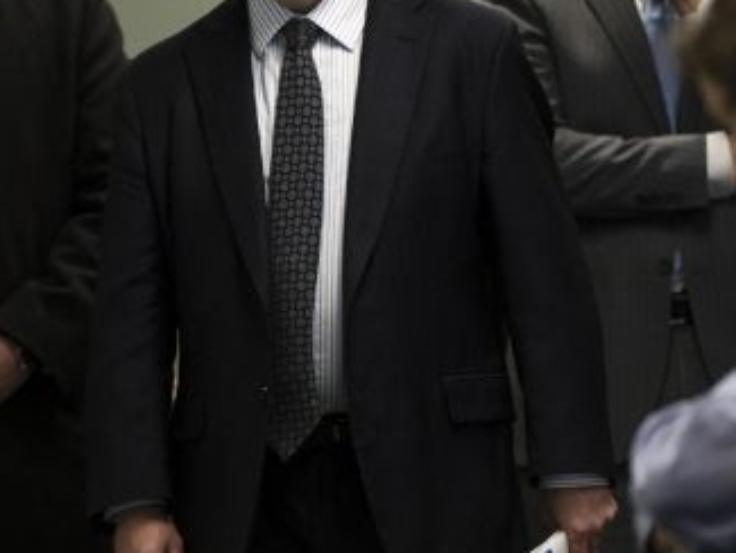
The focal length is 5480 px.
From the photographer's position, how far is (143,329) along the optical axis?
23.3 ft

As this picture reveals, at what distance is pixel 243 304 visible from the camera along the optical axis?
6.94m

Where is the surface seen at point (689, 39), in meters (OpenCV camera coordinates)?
(0.24, -0.17, 4.03)

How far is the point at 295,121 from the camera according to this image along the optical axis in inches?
276

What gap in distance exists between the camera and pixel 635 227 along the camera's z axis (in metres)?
7.83

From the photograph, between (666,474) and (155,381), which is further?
(155,381)

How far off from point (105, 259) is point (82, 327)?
0.73m

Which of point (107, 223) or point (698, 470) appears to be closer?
point (698, 470)

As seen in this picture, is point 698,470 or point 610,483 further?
point 610,483

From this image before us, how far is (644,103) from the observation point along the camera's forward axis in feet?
26.1

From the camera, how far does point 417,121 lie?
23.1 ft

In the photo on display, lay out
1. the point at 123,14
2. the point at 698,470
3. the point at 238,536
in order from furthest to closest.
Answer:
the point at 123,14 > the point at 238,536 > the point at 698,470

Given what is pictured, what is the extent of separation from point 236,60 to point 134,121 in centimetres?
19

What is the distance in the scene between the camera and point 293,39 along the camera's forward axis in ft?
23.3

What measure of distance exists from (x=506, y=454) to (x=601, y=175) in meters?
0.83

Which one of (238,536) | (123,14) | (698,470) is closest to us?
(698,470)

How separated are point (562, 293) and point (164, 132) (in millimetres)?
579

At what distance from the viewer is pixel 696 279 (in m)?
7.73

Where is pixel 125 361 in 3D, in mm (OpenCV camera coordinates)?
(-312, 109, 7063)

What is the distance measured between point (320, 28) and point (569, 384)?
1.88ft

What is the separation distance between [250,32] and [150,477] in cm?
64

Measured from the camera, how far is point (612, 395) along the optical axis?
780cm

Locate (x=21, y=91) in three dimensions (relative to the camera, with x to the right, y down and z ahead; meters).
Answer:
(-0.51, -0.27, 8.09)
